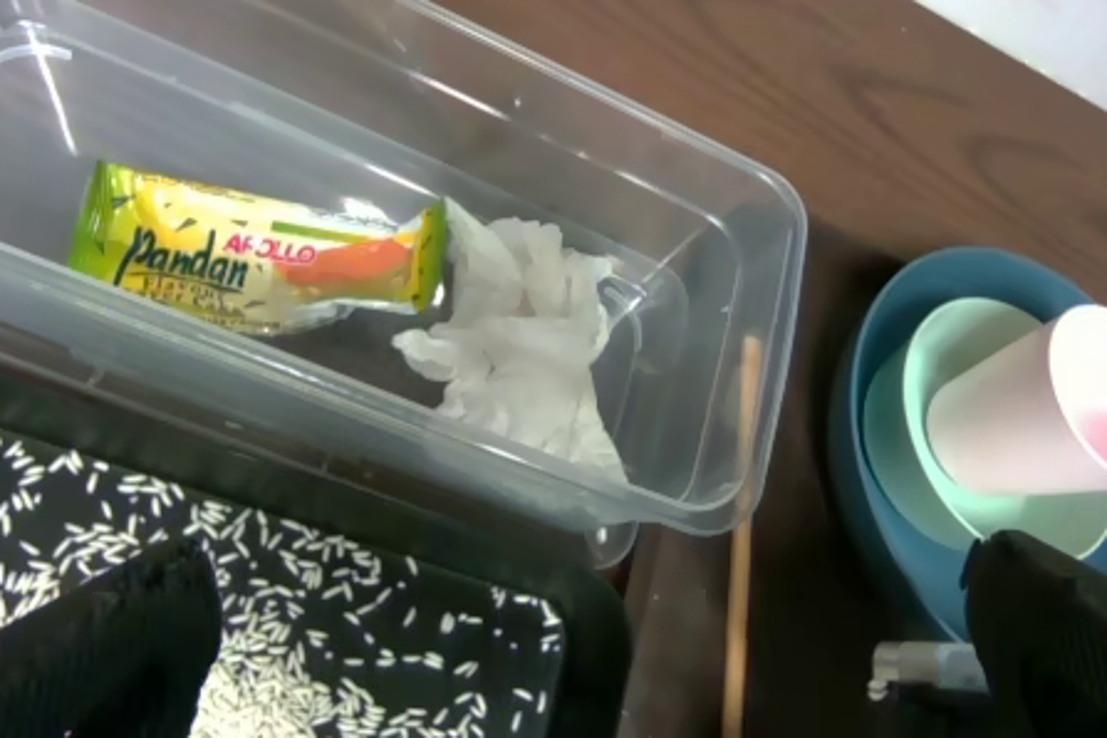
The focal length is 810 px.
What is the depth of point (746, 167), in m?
0.286
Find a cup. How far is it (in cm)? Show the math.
Pixel: (1063, 419)
Edges: (1052, 320), (1064, 490)
Span in the image = sqrt((1064 - 1052)^2 + (490 - 320)^2) = 170 px
Actual span ≈ 6.9 cm
Depth = focal length * actual span / span in the image = 810 * 6.9 / 170 = 32.9 cm
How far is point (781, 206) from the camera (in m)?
0.285
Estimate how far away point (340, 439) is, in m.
0.274
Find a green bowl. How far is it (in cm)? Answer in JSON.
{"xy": [969, 328], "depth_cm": 36.9}
